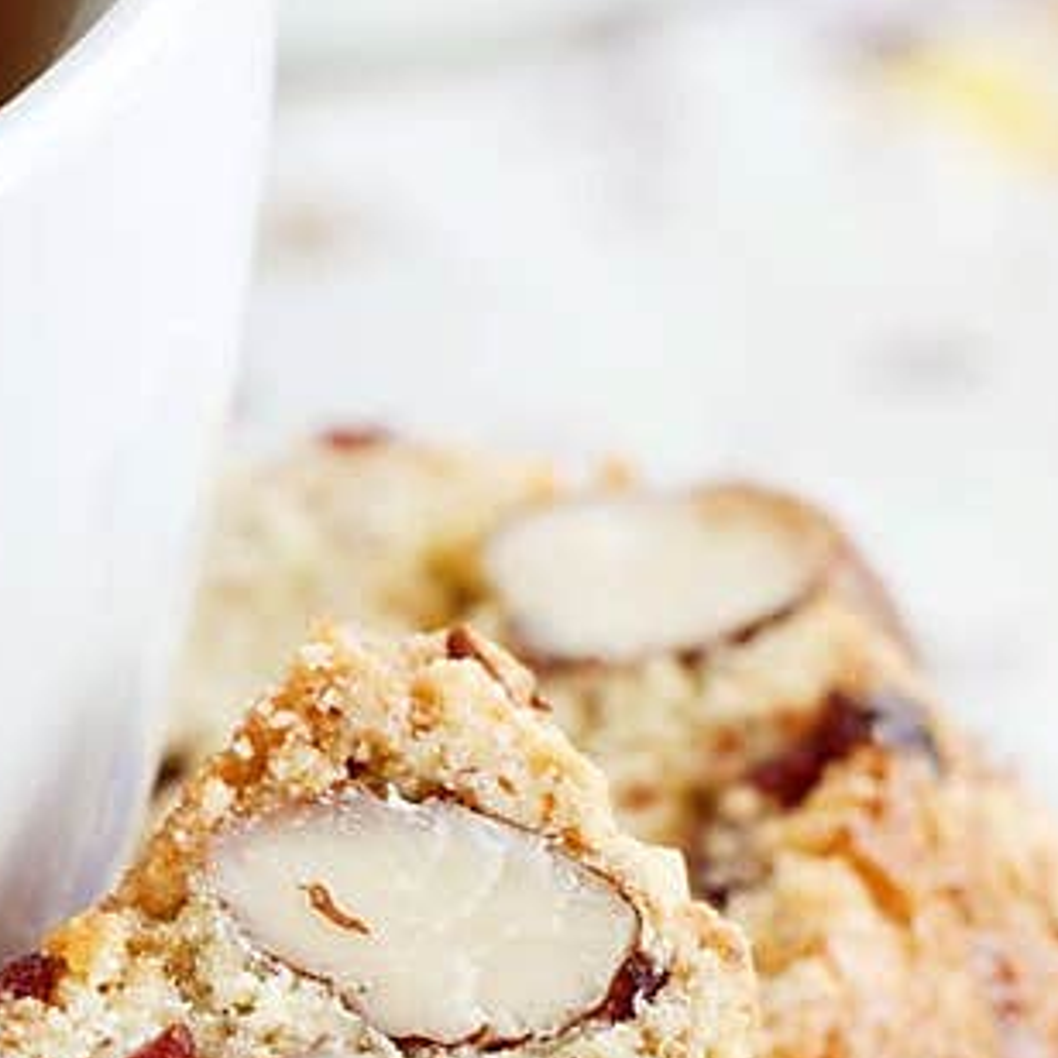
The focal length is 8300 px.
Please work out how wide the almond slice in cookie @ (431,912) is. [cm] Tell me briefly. The almond slice in cookie @ (431,912) has a width of 0.9 cm.
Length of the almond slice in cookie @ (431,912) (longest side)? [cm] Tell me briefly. The longest visible dimension of the almond slice in cookie @ (431,912) is 1.7 cm.
